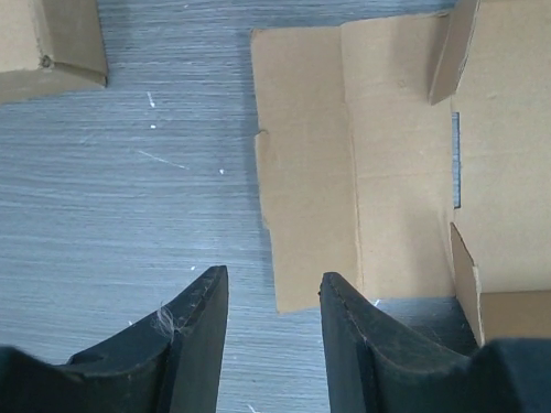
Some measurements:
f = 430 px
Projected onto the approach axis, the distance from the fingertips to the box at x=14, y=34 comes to 5.5 inches.
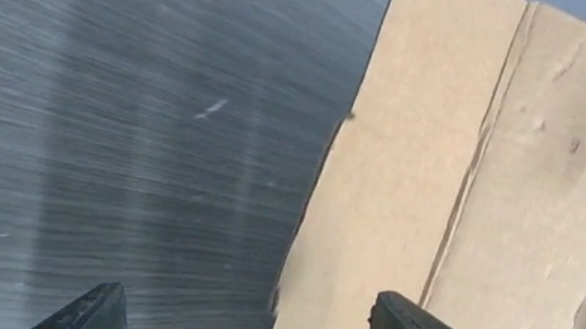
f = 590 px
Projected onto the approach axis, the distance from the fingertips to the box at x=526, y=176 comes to 2.3 inches.
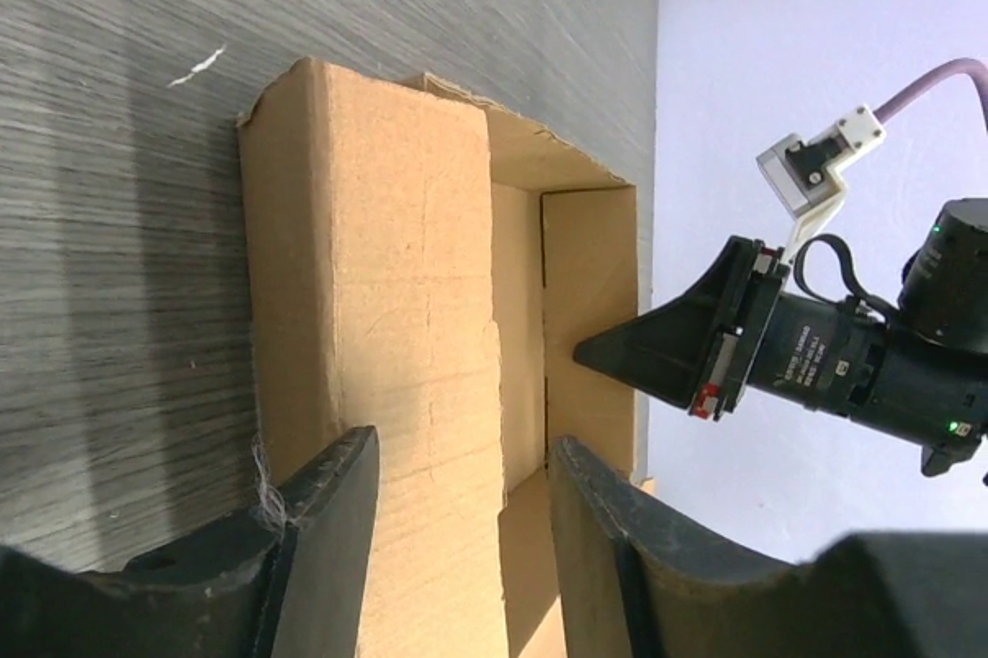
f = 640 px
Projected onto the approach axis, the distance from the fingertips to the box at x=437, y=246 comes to 1.8 inches.
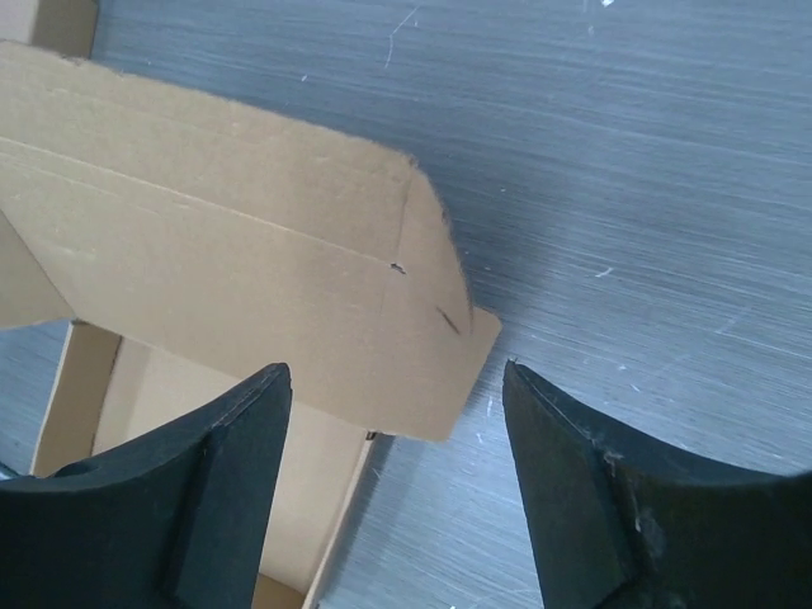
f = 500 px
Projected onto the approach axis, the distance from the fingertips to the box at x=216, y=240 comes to 4.2 inches.
